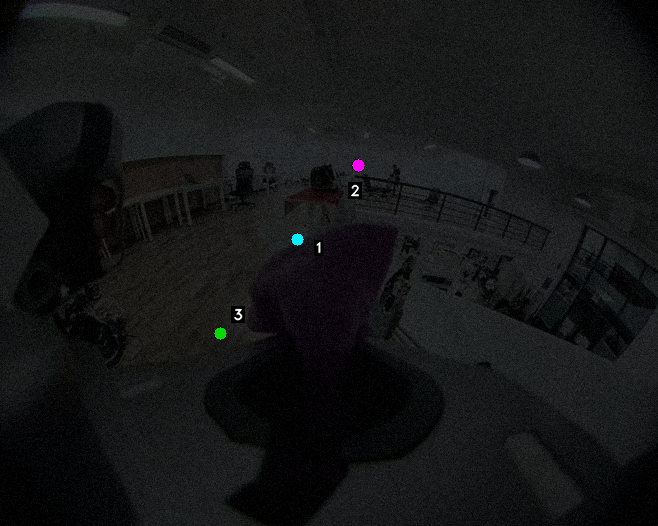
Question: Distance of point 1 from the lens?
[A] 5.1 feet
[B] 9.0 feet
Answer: [B] 9.0 feet

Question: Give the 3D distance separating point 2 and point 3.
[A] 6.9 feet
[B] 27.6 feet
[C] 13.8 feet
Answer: [B] 27.6 feet

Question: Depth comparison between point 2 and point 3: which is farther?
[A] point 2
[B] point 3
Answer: [A] point 2

